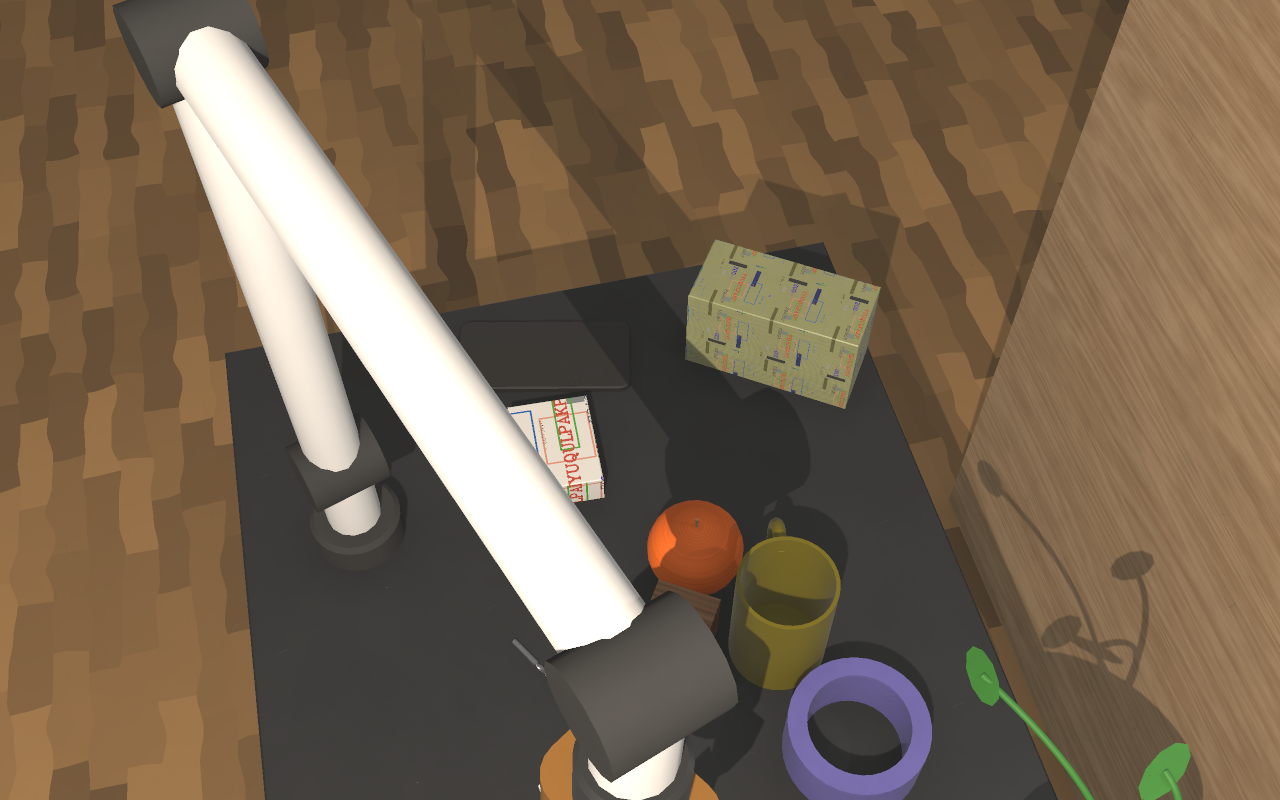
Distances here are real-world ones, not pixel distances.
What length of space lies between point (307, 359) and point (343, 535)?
0.227 metres

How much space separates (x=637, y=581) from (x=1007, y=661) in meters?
0.788

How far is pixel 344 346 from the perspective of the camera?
1.257 metres

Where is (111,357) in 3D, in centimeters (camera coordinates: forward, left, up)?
(200.2, 76.4, 6.1)

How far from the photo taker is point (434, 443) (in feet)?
1.998

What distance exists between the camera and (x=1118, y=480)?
1.373 meters

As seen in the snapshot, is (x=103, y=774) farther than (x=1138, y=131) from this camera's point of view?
Yes

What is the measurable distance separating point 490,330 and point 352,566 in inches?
10.27

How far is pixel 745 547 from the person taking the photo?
3.740 ft

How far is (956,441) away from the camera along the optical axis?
1922 millimetres

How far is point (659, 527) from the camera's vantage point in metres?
1.083

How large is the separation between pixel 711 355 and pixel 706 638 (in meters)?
0.687

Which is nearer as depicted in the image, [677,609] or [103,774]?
[677,609]

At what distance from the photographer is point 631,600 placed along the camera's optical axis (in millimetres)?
574

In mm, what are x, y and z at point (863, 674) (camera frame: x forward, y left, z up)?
(1025, -165, -203)

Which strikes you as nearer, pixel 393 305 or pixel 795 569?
pixel 393 305

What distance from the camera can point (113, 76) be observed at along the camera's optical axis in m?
2.338
